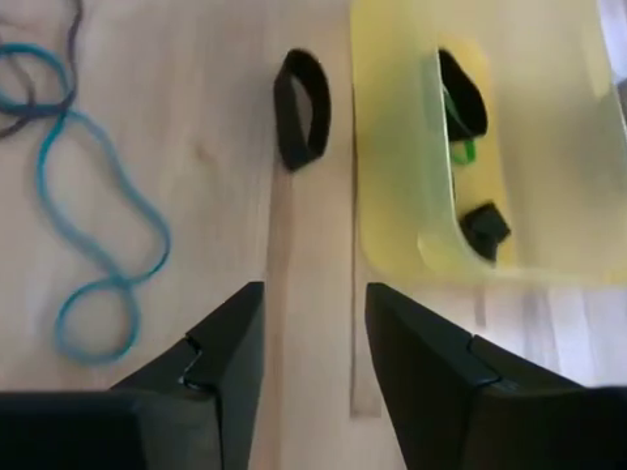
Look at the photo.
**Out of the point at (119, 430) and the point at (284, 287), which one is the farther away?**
point at (284, 287)

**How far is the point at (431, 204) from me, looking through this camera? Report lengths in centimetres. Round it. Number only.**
16

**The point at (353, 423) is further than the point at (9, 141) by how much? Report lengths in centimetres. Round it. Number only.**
4

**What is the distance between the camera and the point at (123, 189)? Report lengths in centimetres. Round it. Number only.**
16

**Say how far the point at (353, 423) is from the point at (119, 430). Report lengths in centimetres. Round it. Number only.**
17

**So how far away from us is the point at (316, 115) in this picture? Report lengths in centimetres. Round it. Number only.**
20

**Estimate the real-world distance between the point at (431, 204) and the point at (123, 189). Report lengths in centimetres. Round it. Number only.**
12

